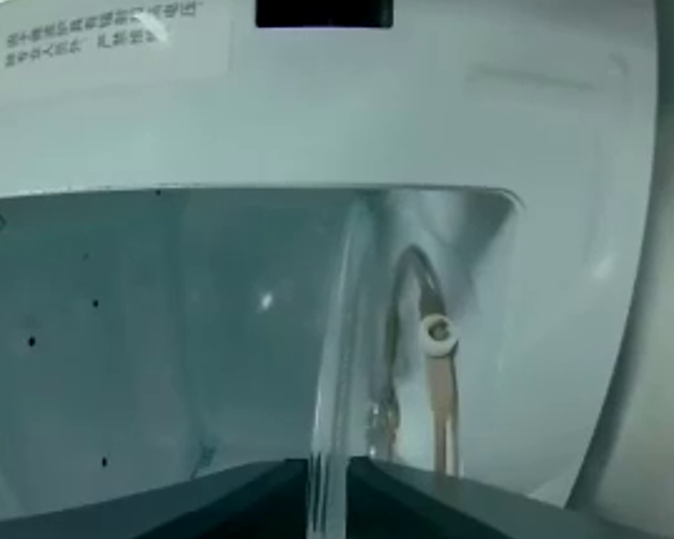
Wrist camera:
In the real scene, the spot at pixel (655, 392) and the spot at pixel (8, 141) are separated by 7 in, point to point.
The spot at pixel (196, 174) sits 3 in from the camera.
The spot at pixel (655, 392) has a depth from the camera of 3 in.
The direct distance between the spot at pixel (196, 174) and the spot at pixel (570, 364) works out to 3 in.
